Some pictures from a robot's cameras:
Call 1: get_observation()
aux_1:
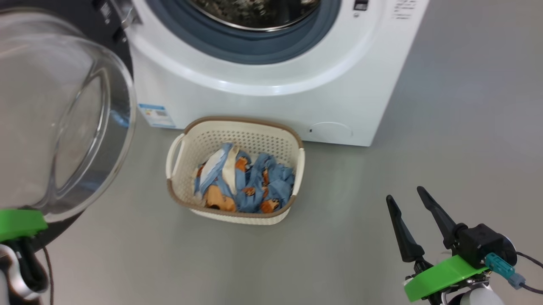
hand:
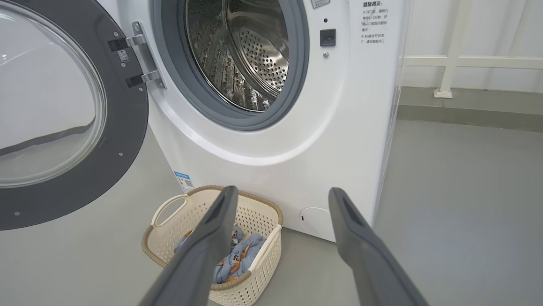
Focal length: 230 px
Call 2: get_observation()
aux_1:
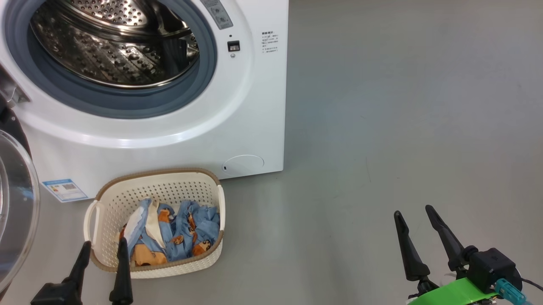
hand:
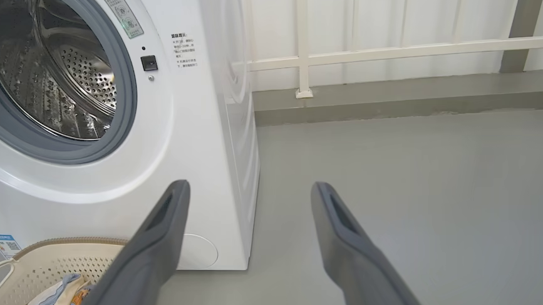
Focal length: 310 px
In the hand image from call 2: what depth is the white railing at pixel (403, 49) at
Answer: Roughly 119cm.
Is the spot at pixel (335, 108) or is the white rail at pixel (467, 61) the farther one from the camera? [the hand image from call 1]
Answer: The white rail at pixel (467, 61).
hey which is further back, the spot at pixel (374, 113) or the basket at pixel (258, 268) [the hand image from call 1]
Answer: The basket at pixel (258, 268).
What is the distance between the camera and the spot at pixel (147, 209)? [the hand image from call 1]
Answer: Roughly 77cm.
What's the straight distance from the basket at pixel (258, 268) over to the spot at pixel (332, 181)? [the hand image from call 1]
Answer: Roughly 20cm.
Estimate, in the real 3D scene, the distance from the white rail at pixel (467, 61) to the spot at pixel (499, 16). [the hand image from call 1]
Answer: Roughly 17cm.
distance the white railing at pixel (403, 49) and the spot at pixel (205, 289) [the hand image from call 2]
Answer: Roughly 107cm.
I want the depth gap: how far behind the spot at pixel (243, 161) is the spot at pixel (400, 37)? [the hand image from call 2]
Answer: Roughly 57cm.
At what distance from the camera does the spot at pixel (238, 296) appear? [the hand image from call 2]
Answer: Roughly 61cm.
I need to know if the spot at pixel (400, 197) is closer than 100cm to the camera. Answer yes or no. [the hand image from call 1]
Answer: Yes.
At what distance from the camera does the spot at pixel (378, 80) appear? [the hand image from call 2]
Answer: Roughly 137cm.
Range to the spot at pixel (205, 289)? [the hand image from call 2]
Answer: Roughly 63cm.
